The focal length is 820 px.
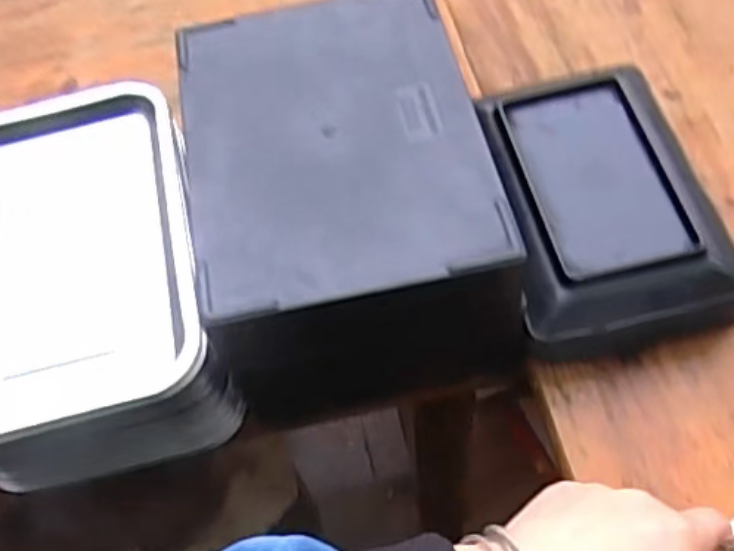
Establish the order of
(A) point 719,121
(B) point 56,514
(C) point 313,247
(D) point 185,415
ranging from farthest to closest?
1. (B) point 56,514
2. (A) point 719,121
3. (D) point 185,415
4. (C) point 313,247

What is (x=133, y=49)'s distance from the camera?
0.912 meters

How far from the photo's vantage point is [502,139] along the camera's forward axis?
67.6 centimetres

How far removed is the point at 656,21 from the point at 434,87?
34.4 centimetres

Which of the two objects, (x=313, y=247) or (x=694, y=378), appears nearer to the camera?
(x=313, y=247)

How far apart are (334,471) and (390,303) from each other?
864 mm

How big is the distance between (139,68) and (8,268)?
314 millimetres

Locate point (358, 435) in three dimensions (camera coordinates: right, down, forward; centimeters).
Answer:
(-1.6, 27.9, 143.2)

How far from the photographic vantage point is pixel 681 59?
808 millimetres

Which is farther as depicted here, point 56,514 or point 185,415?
point 56,514

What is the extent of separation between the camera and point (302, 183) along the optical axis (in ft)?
1.916

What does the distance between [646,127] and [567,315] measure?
0.183m

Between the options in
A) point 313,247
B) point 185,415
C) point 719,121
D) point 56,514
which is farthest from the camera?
point 56,514

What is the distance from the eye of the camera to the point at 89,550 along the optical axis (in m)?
1.058

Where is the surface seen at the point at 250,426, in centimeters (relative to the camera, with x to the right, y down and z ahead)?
(-9.3, 12.0, 64.8)

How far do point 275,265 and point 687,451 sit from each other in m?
0.328

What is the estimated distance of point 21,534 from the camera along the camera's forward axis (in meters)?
1.080

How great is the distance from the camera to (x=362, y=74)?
2.101ft

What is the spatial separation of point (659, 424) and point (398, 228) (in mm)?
248

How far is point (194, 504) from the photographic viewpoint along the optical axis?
3.553 feet

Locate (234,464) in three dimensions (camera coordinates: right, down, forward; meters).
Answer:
(-0.180, 0.256, 1.104)

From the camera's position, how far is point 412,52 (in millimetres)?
646

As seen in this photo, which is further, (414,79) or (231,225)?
(414,79)
